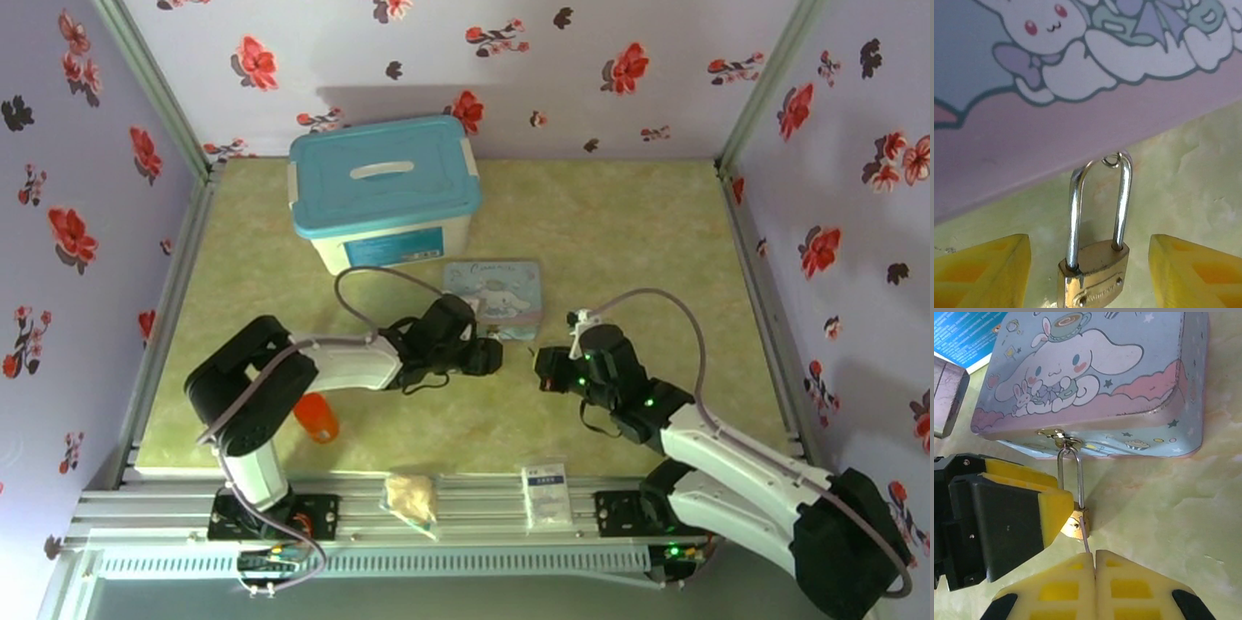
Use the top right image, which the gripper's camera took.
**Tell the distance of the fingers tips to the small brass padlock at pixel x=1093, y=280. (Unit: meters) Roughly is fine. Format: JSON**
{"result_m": 0.02}

